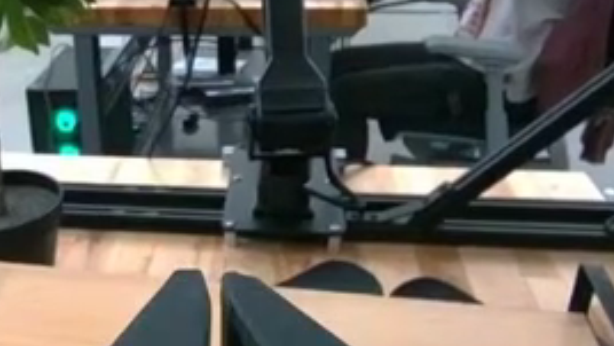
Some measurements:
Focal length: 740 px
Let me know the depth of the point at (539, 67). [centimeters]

173.6 centimeters

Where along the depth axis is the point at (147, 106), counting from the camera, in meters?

2.814 meters

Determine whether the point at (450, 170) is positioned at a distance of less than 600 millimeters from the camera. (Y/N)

N

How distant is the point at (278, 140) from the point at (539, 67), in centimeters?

111.9 centimeters

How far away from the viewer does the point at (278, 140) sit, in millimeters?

764 millimeters

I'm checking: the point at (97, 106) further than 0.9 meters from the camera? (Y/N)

Y

